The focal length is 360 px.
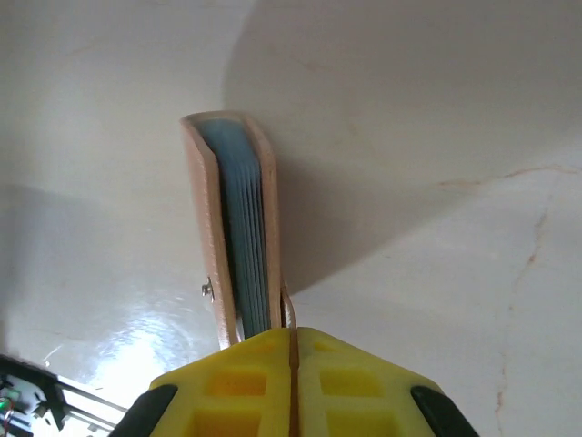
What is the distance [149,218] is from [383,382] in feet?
0.500

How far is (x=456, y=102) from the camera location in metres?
0.117

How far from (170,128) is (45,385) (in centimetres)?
28.6

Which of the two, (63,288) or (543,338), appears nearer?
(543,338)

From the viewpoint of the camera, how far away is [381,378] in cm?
6.6

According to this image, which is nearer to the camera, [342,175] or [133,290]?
[342,175]

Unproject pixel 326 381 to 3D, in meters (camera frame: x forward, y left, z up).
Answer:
(0.071, -0.007, -0.032)

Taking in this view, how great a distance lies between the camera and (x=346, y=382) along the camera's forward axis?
72mm

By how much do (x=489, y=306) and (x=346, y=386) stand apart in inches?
3.95

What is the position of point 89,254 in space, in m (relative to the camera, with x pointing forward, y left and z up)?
(0.214, 0.120, -0.022)

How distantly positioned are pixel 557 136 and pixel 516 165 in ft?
0.045

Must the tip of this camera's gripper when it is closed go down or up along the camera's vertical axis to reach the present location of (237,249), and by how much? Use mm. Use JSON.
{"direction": "up", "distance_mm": 24}

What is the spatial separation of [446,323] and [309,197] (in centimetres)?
8.1

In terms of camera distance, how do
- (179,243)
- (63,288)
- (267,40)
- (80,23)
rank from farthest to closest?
(63,288) → (179,243) → (80,23) → (267,40)

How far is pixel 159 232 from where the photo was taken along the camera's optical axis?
187mm

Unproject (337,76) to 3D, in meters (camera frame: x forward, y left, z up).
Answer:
(0.125, -0.017, 0.050)

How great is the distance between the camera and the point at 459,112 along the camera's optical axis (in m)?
0.118

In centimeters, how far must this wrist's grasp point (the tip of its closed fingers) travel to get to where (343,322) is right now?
8.4

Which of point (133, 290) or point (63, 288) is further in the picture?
point (63, 288)

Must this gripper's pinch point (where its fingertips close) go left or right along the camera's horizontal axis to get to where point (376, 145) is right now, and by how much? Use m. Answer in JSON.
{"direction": "right", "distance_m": 0.031}

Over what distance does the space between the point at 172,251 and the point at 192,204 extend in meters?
0.034

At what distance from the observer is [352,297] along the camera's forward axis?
0.538 ft

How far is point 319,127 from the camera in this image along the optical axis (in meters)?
0.135

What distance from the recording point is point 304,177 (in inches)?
5.74

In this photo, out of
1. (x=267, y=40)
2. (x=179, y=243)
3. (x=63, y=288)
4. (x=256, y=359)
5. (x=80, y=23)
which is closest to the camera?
(x=256, y=359)

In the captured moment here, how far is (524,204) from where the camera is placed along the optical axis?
12.3cm

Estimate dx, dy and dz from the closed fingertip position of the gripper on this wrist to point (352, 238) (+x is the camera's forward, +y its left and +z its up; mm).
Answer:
(57, -25, 25)
